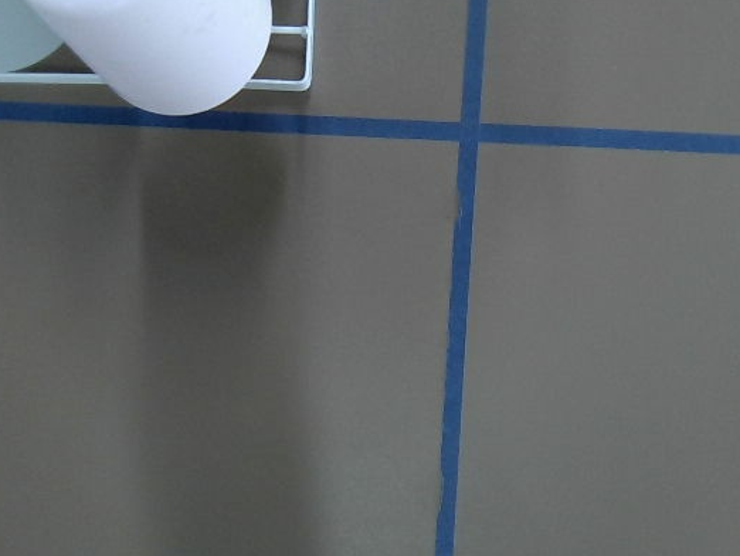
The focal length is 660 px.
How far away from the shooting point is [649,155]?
1.123 ft

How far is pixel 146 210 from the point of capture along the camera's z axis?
34.7cm

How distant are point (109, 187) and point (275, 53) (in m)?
0.112

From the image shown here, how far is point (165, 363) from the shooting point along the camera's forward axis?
35.1 centimetres

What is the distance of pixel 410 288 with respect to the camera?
34.8 cm

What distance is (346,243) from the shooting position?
34.7 cm

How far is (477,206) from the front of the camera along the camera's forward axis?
1.132 ft

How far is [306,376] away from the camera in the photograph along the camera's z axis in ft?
1.150

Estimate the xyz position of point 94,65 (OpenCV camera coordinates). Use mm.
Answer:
(-93, -72, 222)

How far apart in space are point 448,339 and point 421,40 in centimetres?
15.7

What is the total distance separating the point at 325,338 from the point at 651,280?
0.175 meters

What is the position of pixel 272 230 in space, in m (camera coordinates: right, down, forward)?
(-0.051, -0.025, 0.347)

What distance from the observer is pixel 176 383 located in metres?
0.352

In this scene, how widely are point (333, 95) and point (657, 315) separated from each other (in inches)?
8.10

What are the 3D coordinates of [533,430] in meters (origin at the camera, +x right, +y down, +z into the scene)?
(0.088, 0.082, 0.350)

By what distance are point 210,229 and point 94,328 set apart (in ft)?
0.270

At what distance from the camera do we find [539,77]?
1.119 feet

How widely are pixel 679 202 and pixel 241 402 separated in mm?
254
